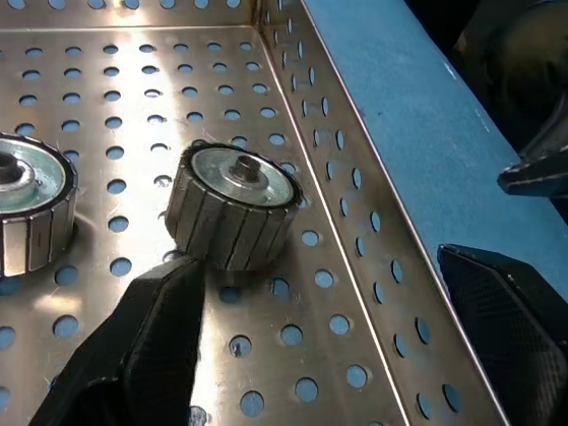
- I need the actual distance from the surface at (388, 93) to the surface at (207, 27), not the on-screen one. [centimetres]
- 11.6 centimetres.
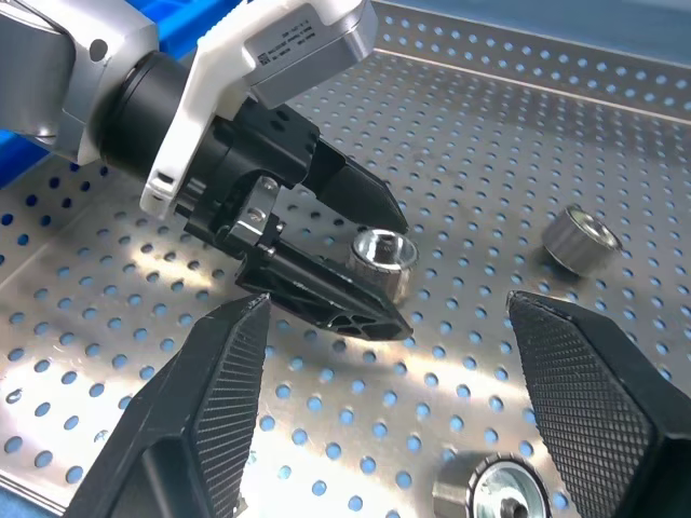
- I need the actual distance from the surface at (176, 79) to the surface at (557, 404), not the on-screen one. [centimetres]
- 15.7 centimetres.
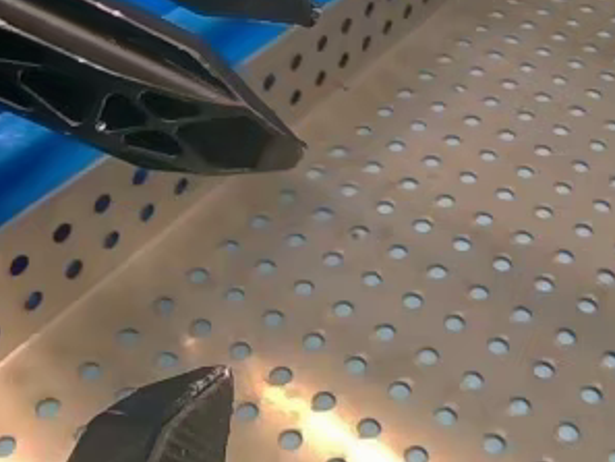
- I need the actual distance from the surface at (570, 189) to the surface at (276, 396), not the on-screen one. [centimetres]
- 14.1 centimetres.
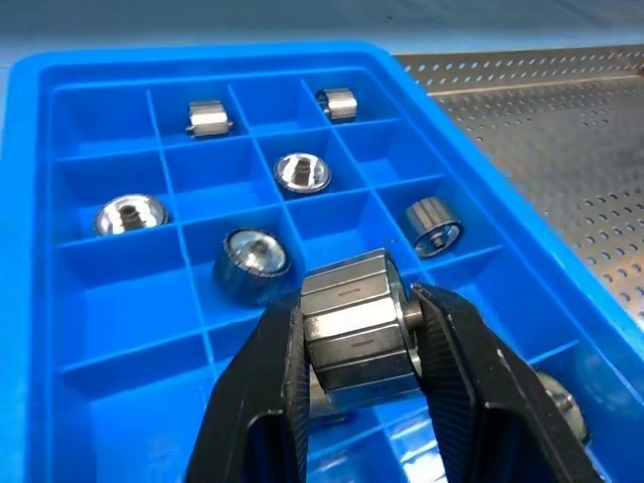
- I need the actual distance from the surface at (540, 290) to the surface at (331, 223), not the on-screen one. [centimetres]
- 11.3 centimetres.
